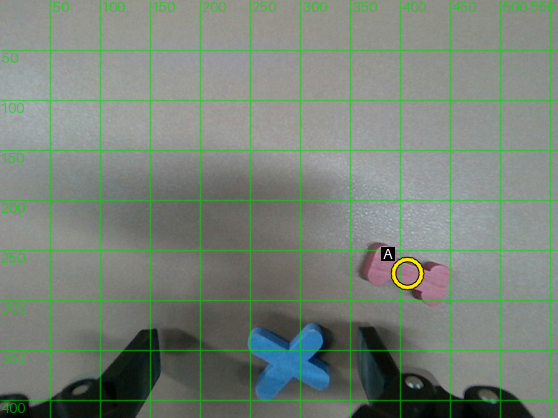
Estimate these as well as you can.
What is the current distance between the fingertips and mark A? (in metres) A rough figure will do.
0.08
